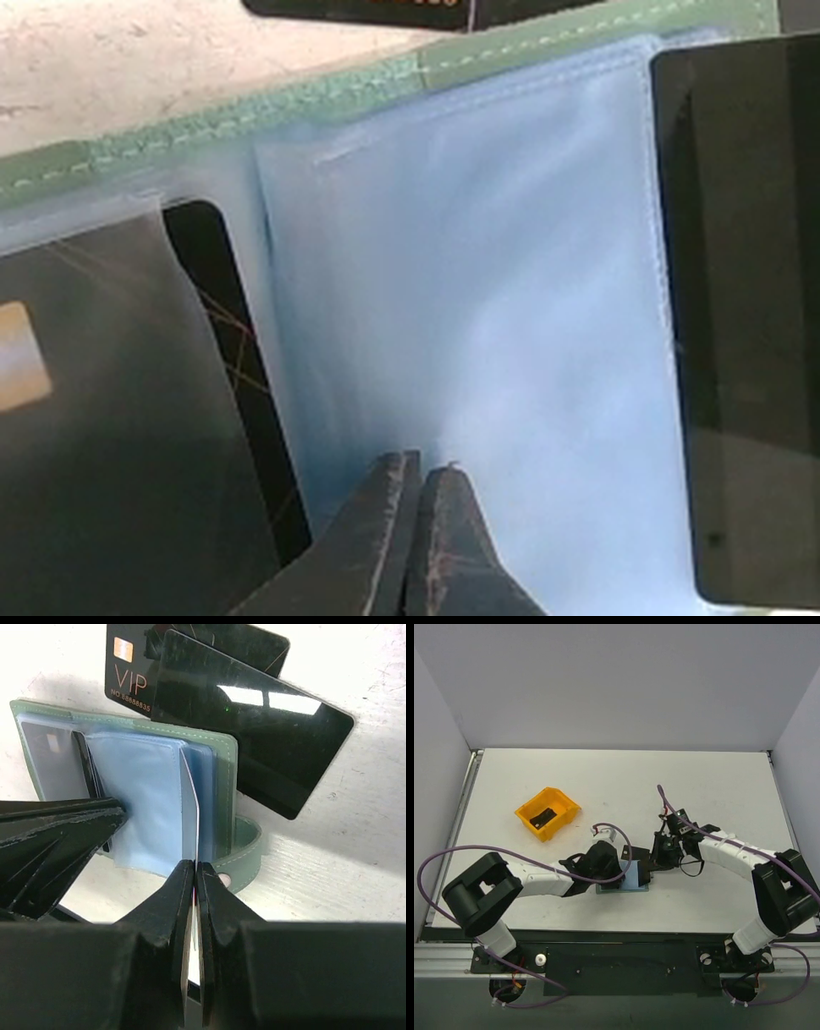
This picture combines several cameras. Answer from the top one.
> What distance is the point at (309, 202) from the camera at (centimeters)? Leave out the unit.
14.0
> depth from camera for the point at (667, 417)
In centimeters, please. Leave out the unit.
16.4
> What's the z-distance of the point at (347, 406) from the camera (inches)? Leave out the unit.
5.8
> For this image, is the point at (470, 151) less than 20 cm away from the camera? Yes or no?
Yes
